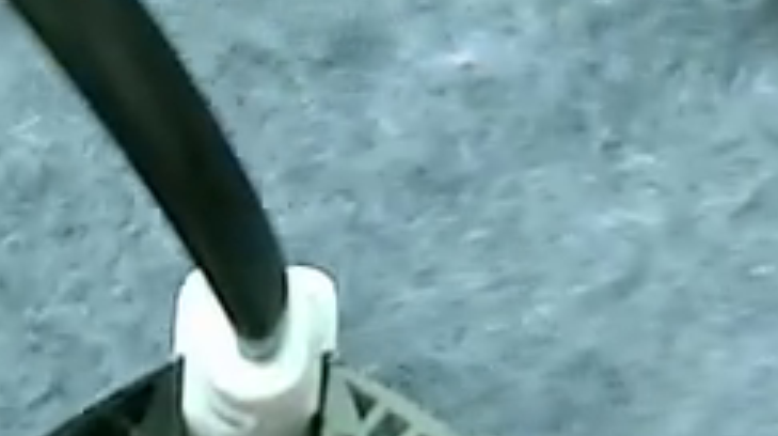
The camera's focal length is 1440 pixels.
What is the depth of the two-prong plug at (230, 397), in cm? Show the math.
Physical size ~ 1.2 cm
Edges: (182, 396), (317, 401)
Size in pixels = sqrt((317 - 182)**2 + (401 - 396)**2) = 135 px
Depth = focal length * physical size / size in pixels = 1440 * 1.2 / 135 = 12.8 cm
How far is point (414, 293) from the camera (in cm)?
13.9
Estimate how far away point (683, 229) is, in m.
0.137
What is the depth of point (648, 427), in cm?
14.0
